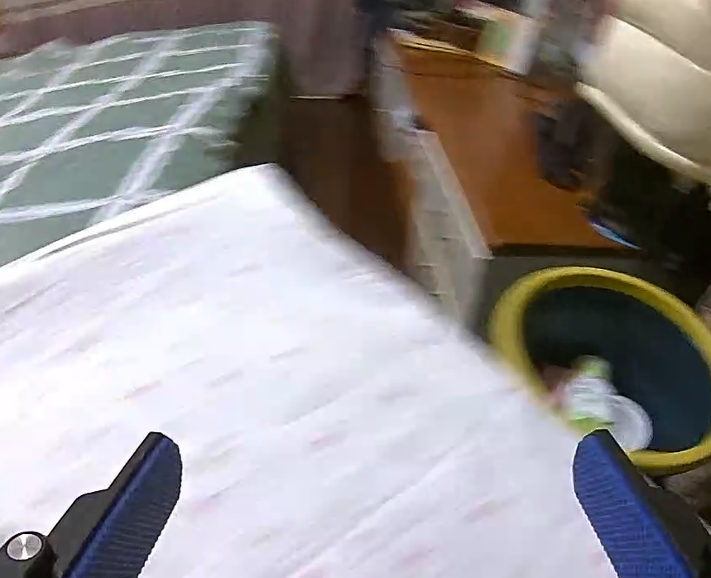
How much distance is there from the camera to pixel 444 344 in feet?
1.044

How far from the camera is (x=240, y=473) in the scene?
24.1 cm

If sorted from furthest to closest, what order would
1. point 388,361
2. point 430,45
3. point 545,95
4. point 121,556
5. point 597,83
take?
1. point 430,45
2. point 545,95
3. point 597,83
4. point 388,361
5. point 121,556

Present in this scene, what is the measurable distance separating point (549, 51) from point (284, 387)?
5.702ft

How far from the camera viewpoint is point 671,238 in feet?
1.827

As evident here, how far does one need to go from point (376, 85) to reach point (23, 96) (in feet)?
5.137

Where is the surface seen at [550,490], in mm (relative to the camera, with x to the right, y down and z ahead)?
(101, 105, 237)

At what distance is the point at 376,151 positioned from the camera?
7.892 ft

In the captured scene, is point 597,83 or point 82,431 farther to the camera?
point 597,83

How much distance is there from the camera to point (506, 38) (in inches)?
62.40

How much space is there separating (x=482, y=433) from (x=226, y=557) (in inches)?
5.91

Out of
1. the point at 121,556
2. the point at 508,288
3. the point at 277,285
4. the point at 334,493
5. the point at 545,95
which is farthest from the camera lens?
the point at 545,95

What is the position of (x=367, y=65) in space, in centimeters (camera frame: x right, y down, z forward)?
(5.6, -119.4, 253.2)

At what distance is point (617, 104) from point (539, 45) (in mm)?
1193

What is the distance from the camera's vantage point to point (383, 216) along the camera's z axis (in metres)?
1.986

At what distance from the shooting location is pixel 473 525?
22.3 centimetres

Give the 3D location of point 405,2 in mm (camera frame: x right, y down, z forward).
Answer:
(209, -1260, 1975)

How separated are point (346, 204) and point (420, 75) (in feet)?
2.322

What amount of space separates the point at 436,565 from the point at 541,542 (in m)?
0.054

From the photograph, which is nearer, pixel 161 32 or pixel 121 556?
pixel 121 556

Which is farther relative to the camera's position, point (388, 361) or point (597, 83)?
point (597, 83)

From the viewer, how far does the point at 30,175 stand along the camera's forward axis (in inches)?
34.48

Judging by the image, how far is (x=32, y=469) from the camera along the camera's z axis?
0.740 feet
